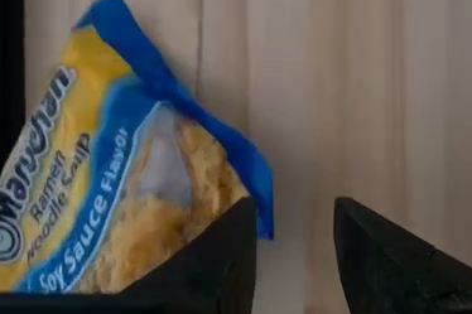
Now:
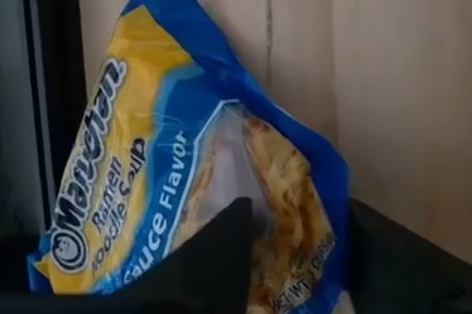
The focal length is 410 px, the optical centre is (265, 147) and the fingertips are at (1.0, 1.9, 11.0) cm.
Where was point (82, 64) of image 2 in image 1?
[23, 75]
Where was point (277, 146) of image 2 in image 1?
[201, 137]
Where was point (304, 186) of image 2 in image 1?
[223, 166]
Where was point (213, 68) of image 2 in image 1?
[150, 79]
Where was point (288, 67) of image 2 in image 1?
[213, 79]
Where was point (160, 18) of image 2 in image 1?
[106, 36]
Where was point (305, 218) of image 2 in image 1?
[224, 191]
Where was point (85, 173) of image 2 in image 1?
[26, 168]
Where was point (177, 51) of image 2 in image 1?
[120, 63]
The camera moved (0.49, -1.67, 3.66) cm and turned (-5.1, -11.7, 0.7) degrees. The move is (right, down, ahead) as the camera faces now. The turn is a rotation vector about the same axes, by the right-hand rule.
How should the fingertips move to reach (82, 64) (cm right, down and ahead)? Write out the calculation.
In image 1: (23, 75)
Lens distortion: small
Corrected for the turn = (23, 75) rotated by (5.1, 11.7, -0.7) degrees = (121, 47)
Parallax in x = 121 − 82 = 39 px
Pixels from centre = 121 − 265 = -144 px
Depth = (focal length × move right − pixels from centre × move ahead) ÷ parallax = (410 × 0.49 − (-144) × 3.66) ÷ 39 = (200.9 − (-527.04)) ÷ 39 = 727.94 ÷ 39 = 18.7 cm
Right of the camera = (x − centre x) × depth ÷ focal length = (82 − 265) × 18.7 ÷ 410 = -8.3 cm
Down from the camera = (y − centre y) × depth ÷ focal length = (64 − 147) × 18.7 ÷ 410 = -3.8 cm
Offset = (right, down, depth) − fingertips = (-8.3, -3.8, 18.7) − (1.0, 1.9, 11.0) = (-9.3, -5.7, 7.7) cm
If I closed now, would that point be between the fingertips? no
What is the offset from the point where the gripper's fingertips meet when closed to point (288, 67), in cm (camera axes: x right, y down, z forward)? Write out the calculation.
In image 1: (213, 79)
Lens distortion: small
Corrected for the turn = (213, 79) rotated by (5.1, 11.7, -0.7) degrees = (296, 41)
Parallax in y = 41 − 67 = -26 px
Pixels from centre = 41 − 147 = -106 px
Depth = (focal length × move down − pixels from centre × move ahead) ÷ parallax = (410 × (-1.67) − (-106) × 3.66) ÷ (-26) = (-684.7 − (-387.96)) ÷ (-26) = -296.74 ÷ (-26) = 11.4 cm
Right of the camera = (x − centre x) × depth ÷ focal length = (288 − 265) × 11.4 ÷ 410 = 0.6 cm
Down from the camera = (y − centre y) × depth ÷ focal length = (67 − 147) × 11.4 ÷ 410 = -2.2 cm
Offset = (right, down, depth) − fingertips = (0.6, -2.2, 11.4) − (1.0, 1.9, 11.0) = (-0.4, -4.1, 0.4) cm
If I closed now, would that point be between the fingertips? no
